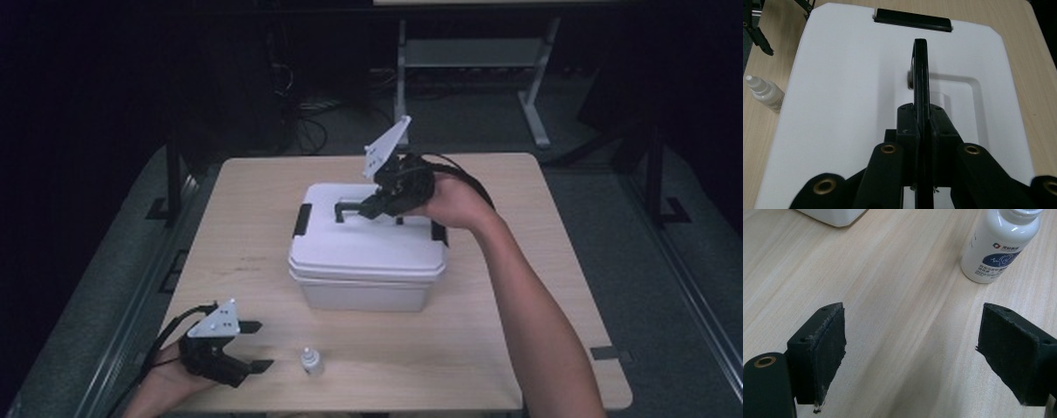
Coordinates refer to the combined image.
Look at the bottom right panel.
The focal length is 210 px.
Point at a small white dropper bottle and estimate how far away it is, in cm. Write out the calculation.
Location: (998, 240)
Edge pixels: (987, 213), (1026, 245)
Apparent size = sqrt((1026 - 987)^2 + (245 - 213)^2) = 50 px
True size ≈ 2.8 cm
Depth = focal length * true size / apparent size = 210 * 2.8 / 50 = 11.8 cm
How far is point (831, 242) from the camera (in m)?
0.172
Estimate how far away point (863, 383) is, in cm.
13.0
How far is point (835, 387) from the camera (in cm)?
12.9
